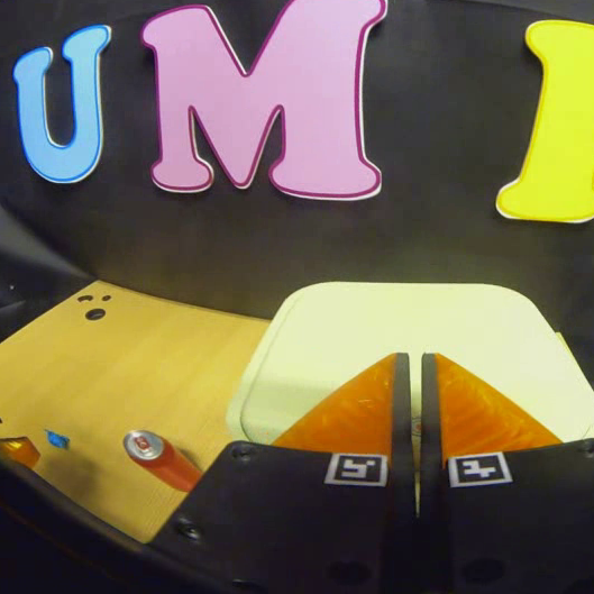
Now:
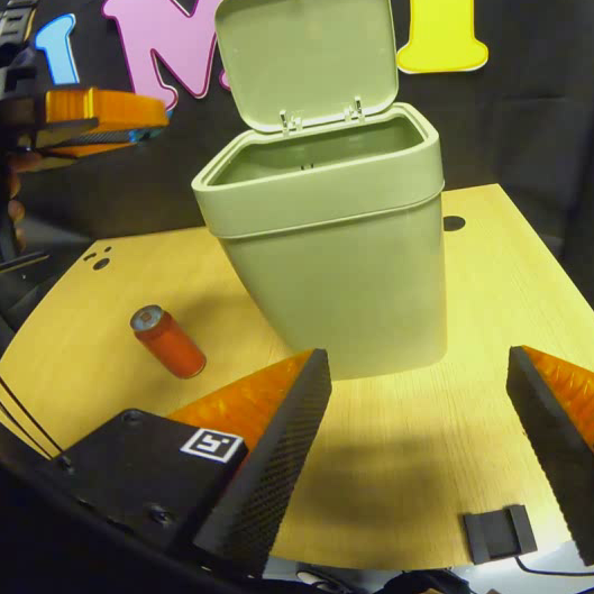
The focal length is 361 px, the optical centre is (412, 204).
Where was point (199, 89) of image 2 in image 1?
[241, 177]
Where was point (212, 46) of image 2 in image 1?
[268, 125]
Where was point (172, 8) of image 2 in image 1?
[225, 57]
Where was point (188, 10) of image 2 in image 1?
[244, 66]
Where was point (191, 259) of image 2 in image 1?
[198, 353]
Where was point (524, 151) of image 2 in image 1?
out of view
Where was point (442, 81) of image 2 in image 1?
[544, 224]
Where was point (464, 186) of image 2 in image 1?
hidden
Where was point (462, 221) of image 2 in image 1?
hidden
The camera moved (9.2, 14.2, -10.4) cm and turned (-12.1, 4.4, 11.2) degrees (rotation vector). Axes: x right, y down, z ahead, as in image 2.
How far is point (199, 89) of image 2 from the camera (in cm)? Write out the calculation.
In image 1: (241, 177)
Lens distortion: too large to triangulate
Estimated depth ≈ 53.8 cm
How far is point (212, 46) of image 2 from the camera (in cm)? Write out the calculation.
In image 1: (268, 125)
Lens distortion: too large to triangulate
Estimated depth ≈ 49.4 cm
